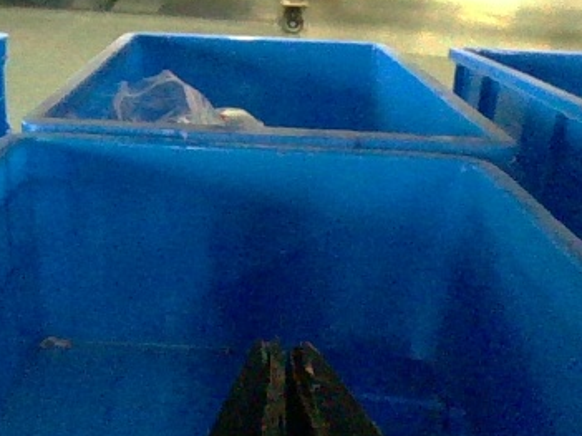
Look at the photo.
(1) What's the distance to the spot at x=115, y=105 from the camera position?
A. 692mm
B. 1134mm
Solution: A.
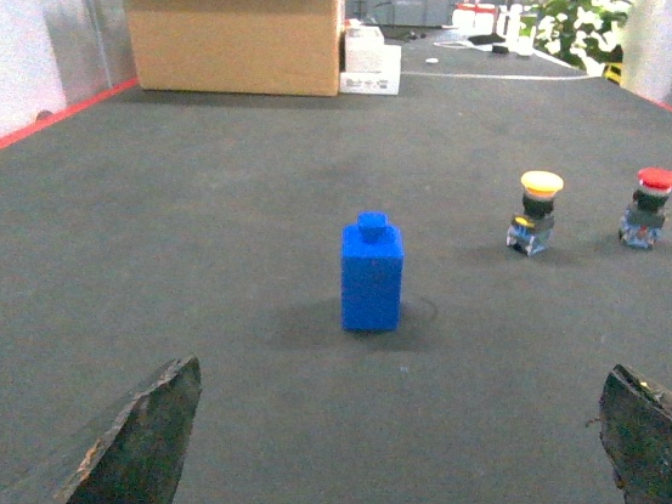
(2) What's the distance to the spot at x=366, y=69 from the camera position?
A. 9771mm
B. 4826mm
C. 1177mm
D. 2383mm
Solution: C.
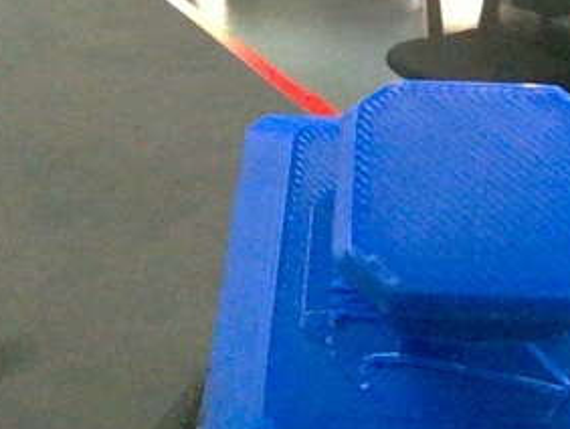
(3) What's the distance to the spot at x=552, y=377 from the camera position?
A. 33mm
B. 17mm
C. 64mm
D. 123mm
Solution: C.
